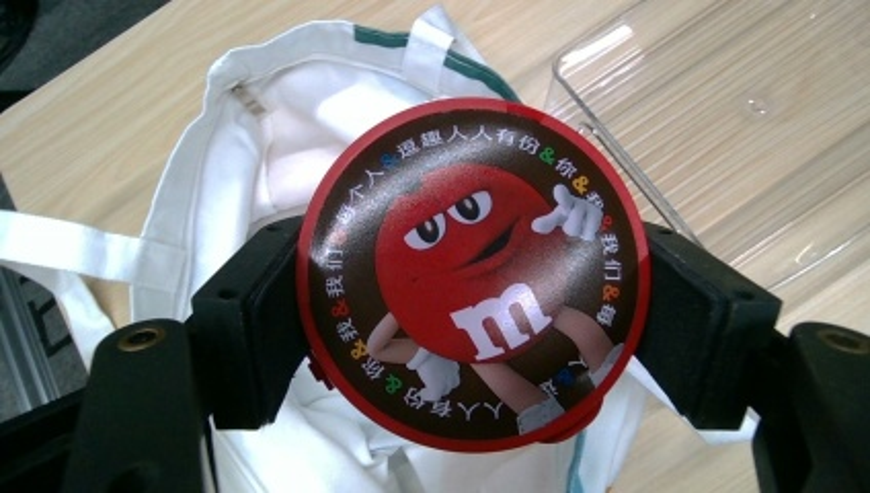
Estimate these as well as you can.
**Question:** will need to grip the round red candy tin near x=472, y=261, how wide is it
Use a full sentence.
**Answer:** Edge to edge, the round red candy tin near x=472, y=261 spans 6 cm.

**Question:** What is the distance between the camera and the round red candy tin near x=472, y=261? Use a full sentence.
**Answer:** The round red candy tin near x=472, y=261 is at a depth of 8 cm.

